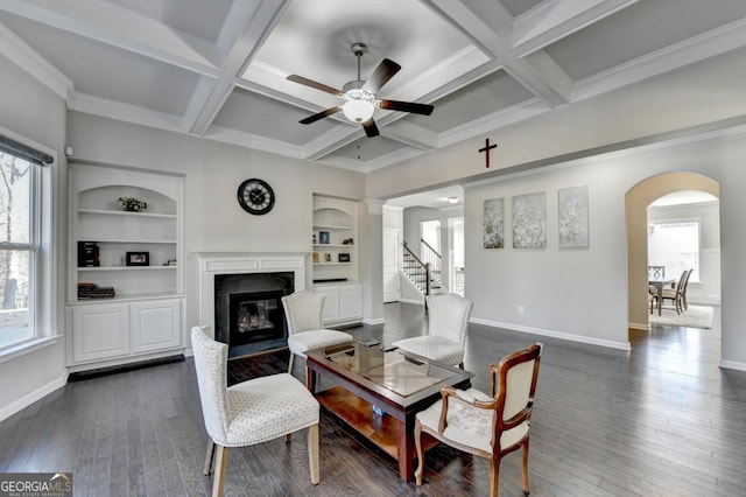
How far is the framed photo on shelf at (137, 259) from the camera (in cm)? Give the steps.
Endpoints: (125, 259), (149, 259)
Real size ≈ 32.5 cm
Apparent size = 149 - 125 = 24 px
Focal length ≈ 320 px
Depth = focal length · real size / apparent size = 320 · 32.5 / 24 = 433.3 cm
